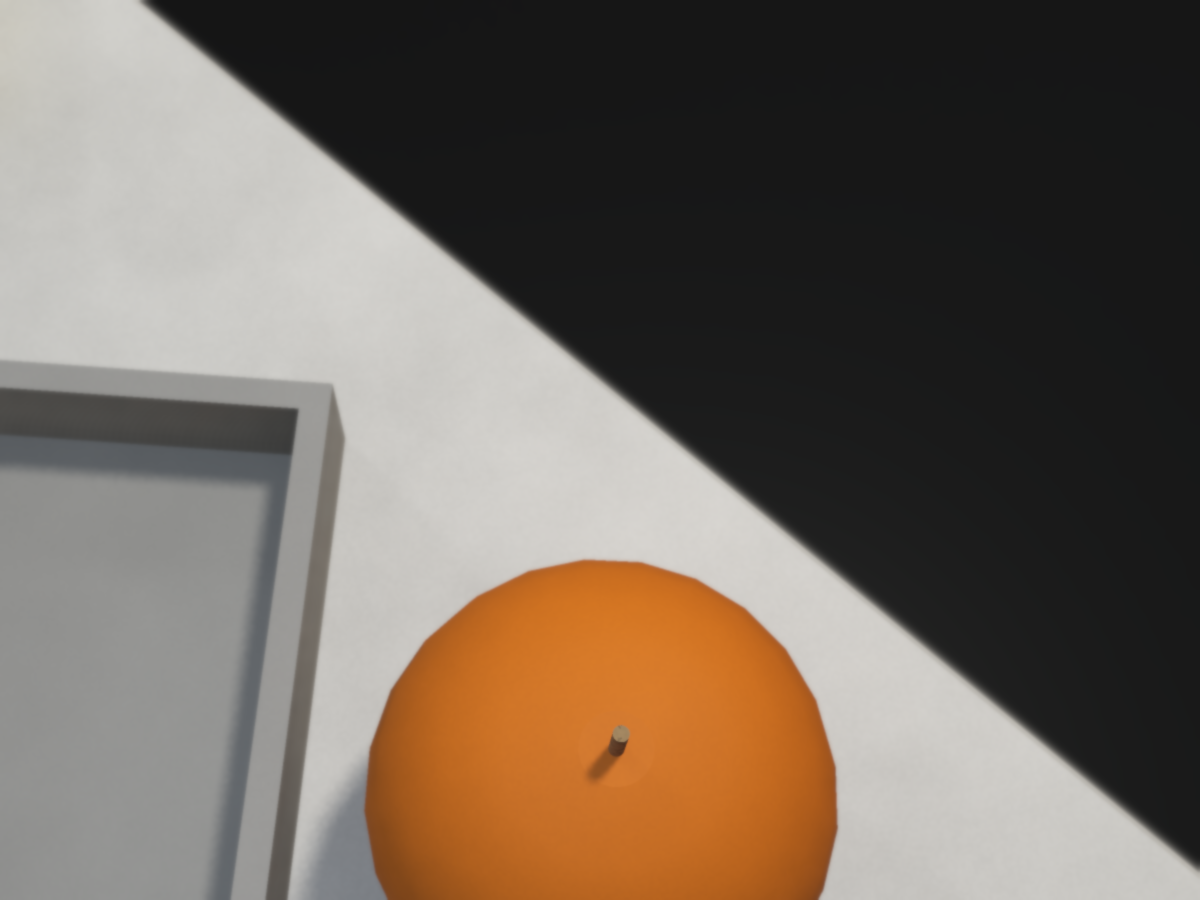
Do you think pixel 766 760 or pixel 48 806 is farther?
pixel 48 806

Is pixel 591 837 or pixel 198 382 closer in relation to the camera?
pixel 591 837

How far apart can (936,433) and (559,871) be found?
1.105 metres

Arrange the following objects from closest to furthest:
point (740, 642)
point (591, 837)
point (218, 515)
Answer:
point (591, 837) → point (740, 642) → point (218, 515)

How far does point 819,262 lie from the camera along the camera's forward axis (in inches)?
53.34

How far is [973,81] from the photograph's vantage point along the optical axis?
56.64 inches

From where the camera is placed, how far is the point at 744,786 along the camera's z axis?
0.788 feet

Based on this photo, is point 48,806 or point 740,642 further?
point 48,806

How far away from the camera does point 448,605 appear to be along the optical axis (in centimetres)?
32.2

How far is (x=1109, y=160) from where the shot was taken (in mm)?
1414

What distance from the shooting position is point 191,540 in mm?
321

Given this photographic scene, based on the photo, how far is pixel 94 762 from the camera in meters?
0.302

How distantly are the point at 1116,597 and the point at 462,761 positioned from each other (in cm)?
110.2

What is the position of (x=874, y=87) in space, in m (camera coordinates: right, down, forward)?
(0.250, -0.331, 1.429)

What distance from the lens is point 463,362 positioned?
343mm

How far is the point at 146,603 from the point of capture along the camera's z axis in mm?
315

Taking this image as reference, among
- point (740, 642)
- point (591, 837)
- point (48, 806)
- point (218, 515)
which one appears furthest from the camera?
point (218, 515)

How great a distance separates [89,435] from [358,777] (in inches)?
3.58

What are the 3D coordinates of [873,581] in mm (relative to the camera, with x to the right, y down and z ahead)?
(217, 104, 1245)

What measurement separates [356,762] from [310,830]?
0.015m

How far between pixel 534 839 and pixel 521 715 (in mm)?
19

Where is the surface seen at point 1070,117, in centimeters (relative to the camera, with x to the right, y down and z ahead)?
(42.9, -30.3, 142.9)

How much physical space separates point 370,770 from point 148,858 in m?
0.062
